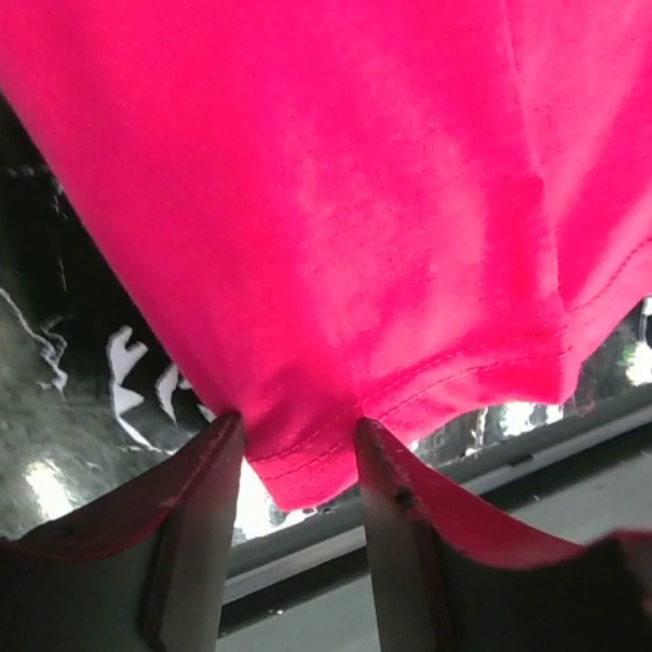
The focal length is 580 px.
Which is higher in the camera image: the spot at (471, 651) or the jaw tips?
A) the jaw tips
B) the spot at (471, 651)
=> A)
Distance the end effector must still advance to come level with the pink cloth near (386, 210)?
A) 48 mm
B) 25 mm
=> B)
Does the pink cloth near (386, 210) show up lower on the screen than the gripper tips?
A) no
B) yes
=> A)
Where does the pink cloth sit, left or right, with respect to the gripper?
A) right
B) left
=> A)
